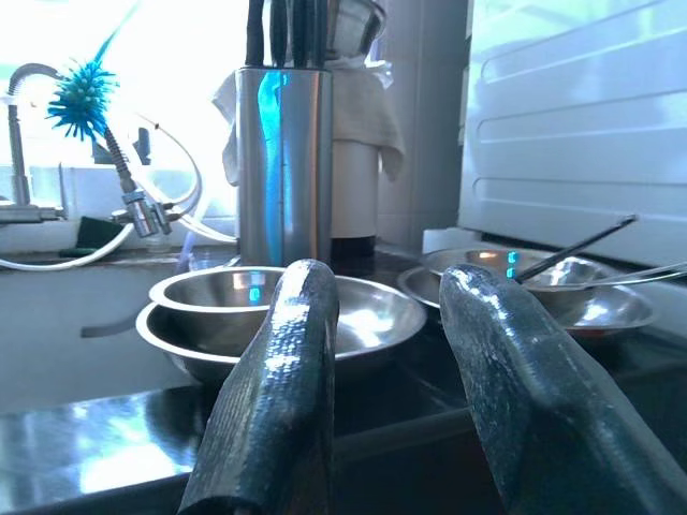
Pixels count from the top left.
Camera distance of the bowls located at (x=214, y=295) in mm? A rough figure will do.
337 mm
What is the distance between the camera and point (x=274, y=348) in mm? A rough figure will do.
65 mm
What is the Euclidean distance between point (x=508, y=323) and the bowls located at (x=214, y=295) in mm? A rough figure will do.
298 mm
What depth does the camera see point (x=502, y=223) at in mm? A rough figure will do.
617 mm
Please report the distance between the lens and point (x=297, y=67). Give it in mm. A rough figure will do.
480 mm
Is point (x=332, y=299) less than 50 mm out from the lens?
no
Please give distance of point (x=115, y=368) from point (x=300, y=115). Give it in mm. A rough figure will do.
319 mm
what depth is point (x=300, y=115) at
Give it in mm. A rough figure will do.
479 mm
